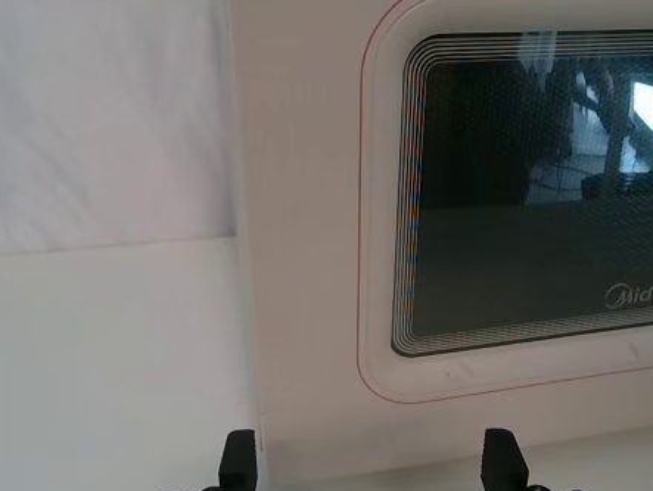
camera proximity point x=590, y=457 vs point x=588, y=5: point x=588, y=5
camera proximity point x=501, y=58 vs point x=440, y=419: point x=501, y=58
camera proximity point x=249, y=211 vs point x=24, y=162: point x=249, y=211
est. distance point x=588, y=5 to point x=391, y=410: 165 mm
